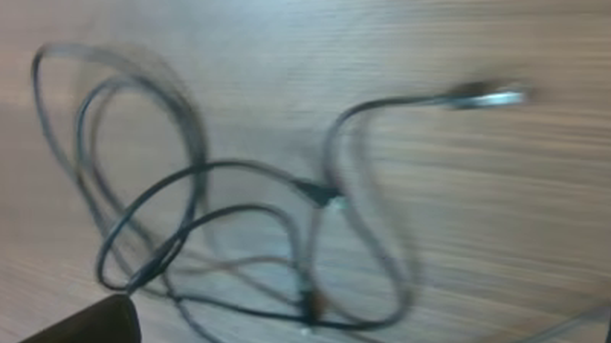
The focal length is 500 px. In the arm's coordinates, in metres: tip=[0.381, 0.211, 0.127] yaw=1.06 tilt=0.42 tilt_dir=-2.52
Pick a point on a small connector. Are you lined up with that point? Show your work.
Small connector: at (474, 95)
Spot straight below the gripper: (499, 146)
Gap right in the picture ~ -0.011 m
Gap up in the picture ~ 0.022 m
Picture right, in the arm's axes = (cos(yaw), sin(yaw)) = (cos(1.06), sin(1.06)) = (0.489, 0.872)
Picture up, in the arm's axes = (-sin(yaw), cos(yaw)) = (-0.872, 0.489)
Move = gap right * picture right + gap up * picture up = -0.011 * (0.489, 0.872) + 0.022 * (-0.872, 0.489) = (-0.025, 0.001) m
Goal = tip + move = (0.381, 0.211) + (-0.025, 0.001) = (0.356, 0.212) m
Length of the move = sqrt((-0.025)**2 + 0.001**2) = 0.025 m
Lined up (within 0.02 m)? 0.025 >= 0.02, so no
